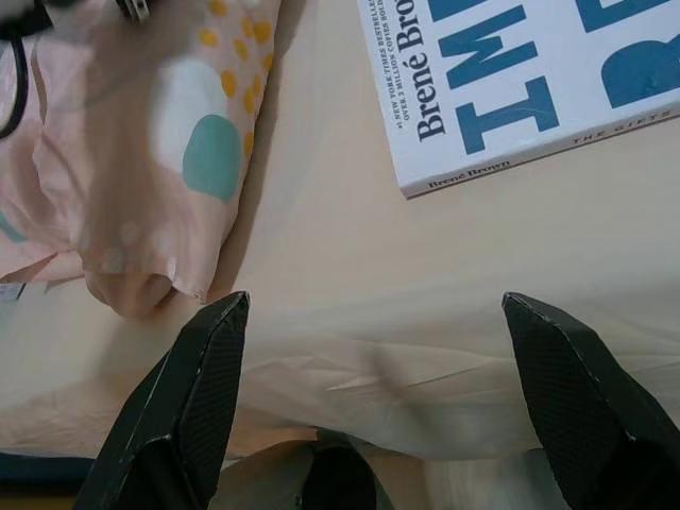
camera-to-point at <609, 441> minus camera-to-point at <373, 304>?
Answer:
-14.7 centimetres
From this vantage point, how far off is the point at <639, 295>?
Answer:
16.8 centimetres
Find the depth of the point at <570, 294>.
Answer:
17.6 centimetres
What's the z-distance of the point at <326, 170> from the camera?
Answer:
26.2 centimetres
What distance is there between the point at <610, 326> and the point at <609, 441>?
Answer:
12.8 centimetres
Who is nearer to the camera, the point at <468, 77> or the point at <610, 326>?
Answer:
The point at <610, 326>
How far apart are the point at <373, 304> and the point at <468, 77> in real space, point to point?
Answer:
12.0 centimetres
